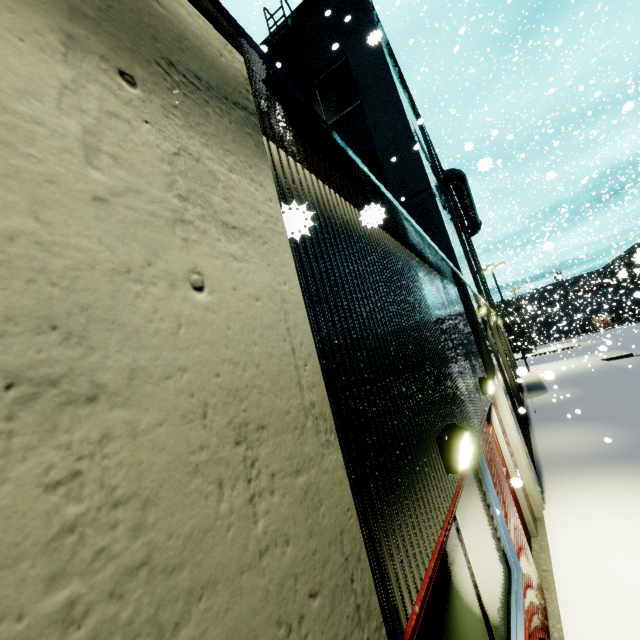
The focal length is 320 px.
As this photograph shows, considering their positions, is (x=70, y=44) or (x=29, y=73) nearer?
(x=29, y=73)

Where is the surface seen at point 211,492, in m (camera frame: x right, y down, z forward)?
(-0.20, 0.32, 0.59)

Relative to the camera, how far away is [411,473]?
1929mm

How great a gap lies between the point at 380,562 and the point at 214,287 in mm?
1361

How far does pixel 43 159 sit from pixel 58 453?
47 centimetres

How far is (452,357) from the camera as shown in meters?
4.25

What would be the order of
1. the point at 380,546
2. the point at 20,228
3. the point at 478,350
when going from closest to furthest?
the point at 20,228
the point at 380,546
the point at 478,350

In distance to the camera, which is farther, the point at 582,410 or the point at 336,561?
the point at 582,410

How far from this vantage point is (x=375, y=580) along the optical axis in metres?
1.29

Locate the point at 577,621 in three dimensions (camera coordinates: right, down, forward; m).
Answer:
(3.14, 3.68, 3.90)

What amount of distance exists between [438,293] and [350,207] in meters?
2.90

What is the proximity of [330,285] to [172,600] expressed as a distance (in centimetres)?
147

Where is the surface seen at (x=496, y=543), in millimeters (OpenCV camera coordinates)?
(2020, 2558, 3662)

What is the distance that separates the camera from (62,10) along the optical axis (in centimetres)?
64

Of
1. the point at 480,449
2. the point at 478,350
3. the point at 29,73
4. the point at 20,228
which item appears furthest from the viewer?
the point at 478,350

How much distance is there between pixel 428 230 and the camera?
25.5 ft

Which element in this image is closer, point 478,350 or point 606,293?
point 478,350

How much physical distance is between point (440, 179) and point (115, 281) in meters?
17.4

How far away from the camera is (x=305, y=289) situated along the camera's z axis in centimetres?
155

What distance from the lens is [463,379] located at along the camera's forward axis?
4434 mm

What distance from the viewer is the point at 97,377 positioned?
0.49m

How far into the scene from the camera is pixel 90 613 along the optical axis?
41cm

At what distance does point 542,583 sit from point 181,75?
7095 mm
